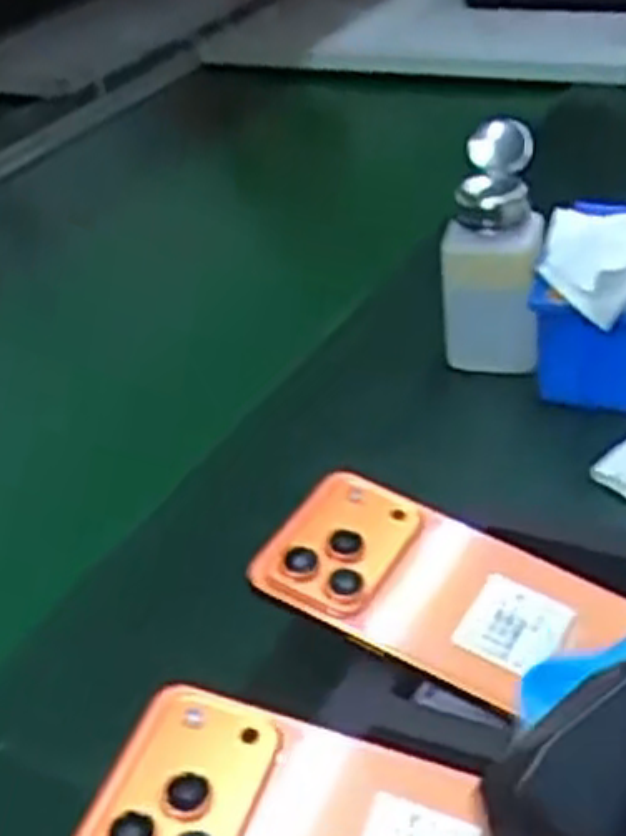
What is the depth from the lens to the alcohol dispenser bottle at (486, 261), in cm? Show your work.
Edges: (502, 117), (484, 374)
Actual size across the view ≈ 14.3 cm
Size in pixels = √((502 − 484)² + (374 − 117)²) = 258 px
Focal length ≈ 1150 px
Depth = focal length × actual size / size in pixels = 1150 × 14.3 / 258 = 63.7 cm
